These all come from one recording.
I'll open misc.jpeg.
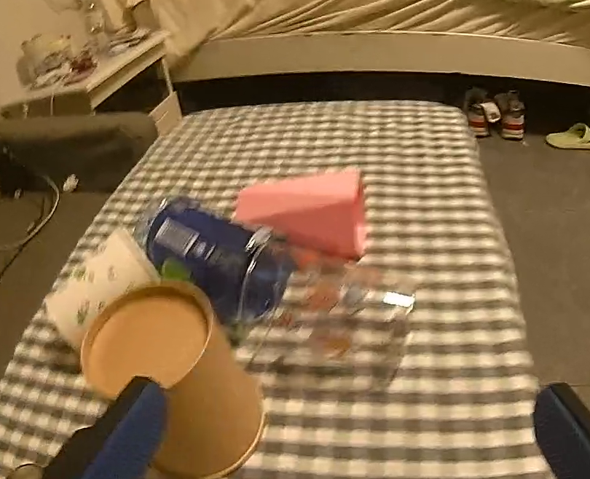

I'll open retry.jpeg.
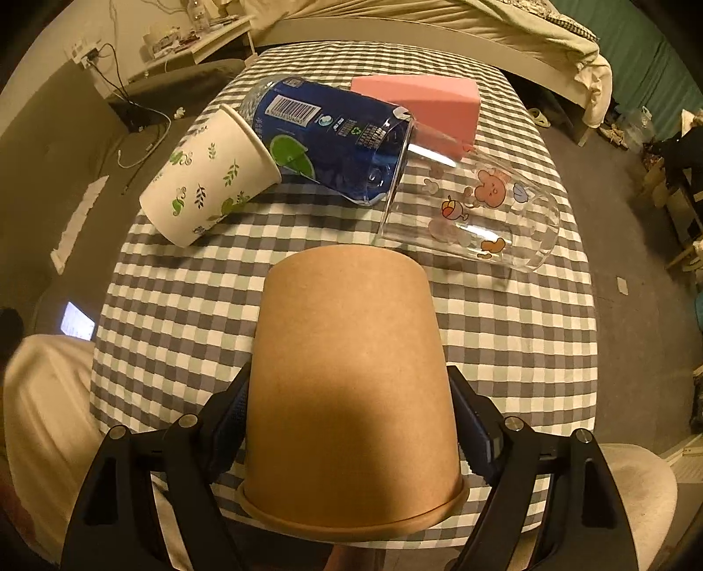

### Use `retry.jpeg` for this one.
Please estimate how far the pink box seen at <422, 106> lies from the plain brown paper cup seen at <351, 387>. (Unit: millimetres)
They're about 181 mm apart.

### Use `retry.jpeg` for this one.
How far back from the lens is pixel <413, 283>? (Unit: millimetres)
I'd say 93 mm.

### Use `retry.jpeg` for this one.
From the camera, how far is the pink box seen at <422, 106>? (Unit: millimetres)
I'd estimate 148 mm.

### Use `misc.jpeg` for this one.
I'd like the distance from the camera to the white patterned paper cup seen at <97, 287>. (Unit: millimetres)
Approximately 286 mm.

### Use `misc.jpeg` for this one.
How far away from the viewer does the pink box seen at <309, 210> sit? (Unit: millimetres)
I'd estimate 322 mm.

